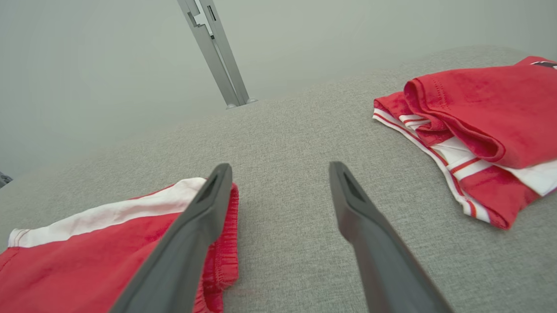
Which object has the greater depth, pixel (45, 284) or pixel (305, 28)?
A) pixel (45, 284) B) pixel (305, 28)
B
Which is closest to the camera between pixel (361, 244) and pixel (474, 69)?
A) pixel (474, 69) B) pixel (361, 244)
B
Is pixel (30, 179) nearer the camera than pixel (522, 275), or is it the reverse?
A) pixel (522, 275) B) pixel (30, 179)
A
